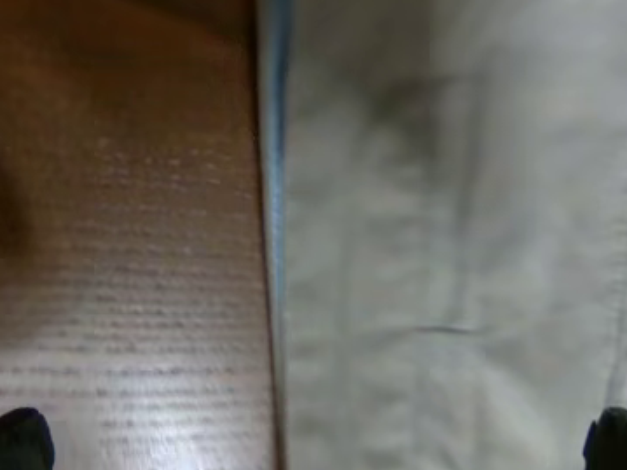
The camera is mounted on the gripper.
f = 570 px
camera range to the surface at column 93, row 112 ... 0.120 metres
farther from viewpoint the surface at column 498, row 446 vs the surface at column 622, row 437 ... The surface at column 498, row 446
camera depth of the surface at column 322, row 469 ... 0.165 metres
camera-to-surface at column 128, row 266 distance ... 0.132 metres
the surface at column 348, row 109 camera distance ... 0.140 metres
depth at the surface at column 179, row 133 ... 0.128 metres
